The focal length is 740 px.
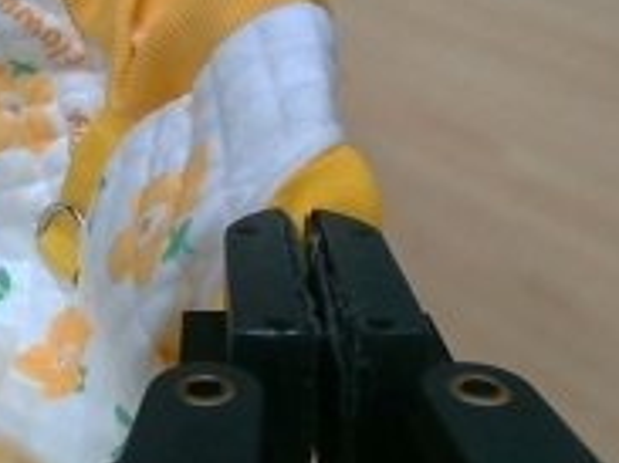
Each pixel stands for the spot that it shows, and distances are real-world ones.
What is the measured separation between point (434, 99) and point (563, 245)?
84 millimetres

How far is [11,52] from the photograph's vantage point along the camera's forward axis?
8.08 inches

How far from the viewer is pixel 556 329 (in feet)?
0.765

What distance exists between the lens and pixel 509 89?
0.315 metres

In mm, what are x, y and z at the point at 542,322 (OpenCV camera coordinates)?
(71, 28, 235)

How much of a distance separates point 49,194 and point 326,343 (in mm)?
153

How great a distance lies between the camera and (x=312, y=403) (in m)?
0.081

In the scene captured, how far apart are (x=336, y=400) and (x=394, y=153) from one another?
20.8cm

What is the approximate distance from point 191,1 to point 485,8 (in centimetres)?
21.3

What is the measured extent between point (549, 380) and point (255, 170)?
11.7 cm

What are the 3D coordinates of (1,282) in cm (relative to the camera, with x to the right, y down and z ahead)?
(-8.7, 1.4, 19.9)

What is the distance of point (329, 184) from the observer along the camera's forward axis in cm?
13.7

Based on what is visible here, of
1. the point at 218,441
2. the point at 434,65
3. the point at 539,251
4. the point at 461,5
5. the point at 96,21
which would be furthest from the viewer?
the point at 461,5

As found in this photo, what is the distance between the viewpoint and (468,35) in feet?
1.117

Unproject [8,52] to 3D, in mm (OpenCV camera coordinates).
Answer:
(-88, -52, 205)

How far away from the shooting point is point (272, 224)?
0.358 feet

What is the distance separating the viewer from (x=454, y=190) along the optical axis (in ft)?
0.888

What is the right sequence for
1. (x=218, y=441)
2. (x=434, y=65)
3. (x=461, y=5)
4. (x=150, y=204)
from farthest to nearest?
(x=461, y=5), (x=434, y=65), (x=150, y=204), (x=218, y=441)

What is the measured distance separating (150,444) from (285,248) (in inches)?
1.61

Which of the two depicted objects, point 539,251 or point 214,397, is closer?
point 214,397

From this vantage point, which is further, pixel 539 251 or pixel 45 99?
pixel 539 251

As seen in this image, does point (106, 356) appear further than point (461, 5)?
No

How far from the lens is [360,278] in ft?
0.292
